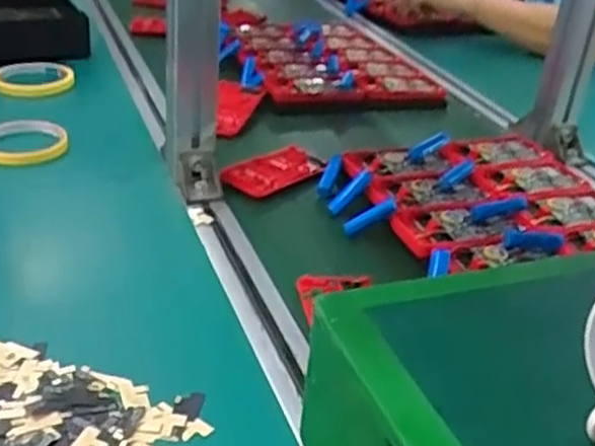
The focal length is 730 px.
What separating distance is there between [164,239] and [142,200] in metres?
0.083

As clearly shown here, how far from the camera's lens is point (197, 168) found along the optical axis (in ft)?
2.262

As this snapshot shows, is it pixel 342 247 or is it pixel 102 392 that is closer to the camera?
pixel 102 392

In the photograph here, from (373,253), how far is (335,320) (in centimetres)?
26.6

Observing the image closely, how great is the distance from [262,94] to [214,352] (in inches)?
15.74

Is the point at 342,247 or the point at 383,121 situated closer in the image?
the point at 342,247

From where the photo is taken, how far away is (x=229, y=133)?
810 mm

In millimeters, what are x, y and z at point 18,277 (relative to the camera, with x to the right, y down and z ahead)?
(-367, 71, 975)

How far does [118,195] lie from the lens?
83.2cm

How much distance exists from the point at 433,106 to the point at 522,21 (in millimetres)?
479

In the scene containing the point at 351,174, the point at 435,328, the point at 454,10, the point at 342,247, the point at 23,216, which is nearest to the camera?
the point at 435,328

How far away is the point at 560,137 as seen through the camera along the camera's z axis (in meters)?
0.814

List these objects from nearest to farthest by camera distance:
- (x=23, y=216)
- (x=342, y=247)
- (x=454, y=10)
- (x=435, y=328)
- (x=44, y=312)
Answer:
(x=435, y=328) < (x=342, y=247) < (x=23, y=216) < (x=44, y=312) < (x=454, y=10)

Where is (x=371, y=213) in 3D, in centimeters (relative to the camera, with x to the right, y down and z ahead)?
(6.4, -0.8, 63.3)

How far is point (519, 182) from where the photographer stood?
2.344 feet

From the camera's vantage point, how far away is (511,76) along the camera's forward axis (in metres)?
1.418

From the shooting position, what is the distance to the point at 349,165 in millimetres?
715

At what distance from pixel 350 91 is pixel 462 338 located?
536 millimetres

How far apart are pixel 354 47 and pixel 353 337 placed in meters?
0.715

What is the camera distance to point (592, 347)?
0.933 ft

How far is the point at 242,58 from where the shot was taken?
897mm

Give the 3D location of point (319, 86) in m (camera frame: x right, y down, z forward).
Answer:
(0.028, -0.168, 0.897)

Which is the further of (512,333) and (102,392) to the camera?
(102,392)
